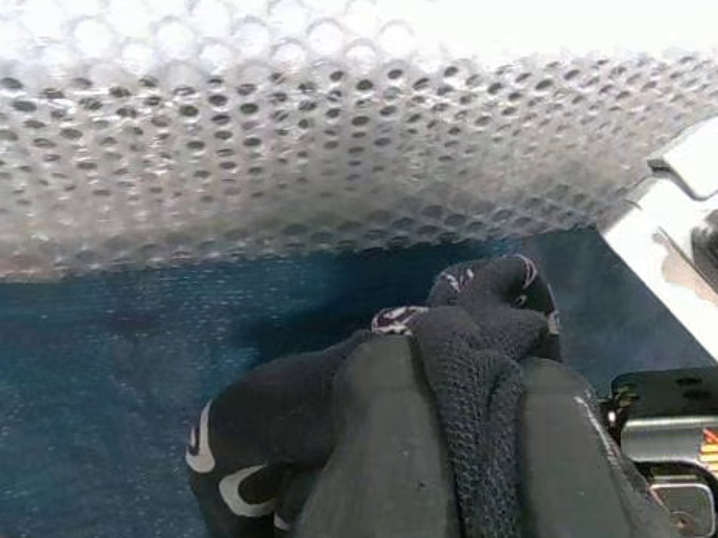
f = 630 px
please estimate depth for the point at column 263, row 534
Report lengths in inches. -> Depth: 5.4 inches.
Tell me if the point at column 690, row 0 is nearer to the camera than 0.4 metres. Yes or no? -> Yes.
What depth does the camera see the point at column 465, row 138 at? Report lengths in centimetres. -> I'd estimate 18.1 centimetres.
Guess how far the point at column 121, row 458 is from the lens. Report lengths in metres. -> It's about 0.251 metres away.
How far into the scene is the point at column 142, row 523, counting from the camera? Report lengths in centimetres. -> I'd estimate 27.2 centimetres.
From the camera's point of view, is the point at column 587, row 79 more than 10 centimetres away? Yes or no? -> Yes.
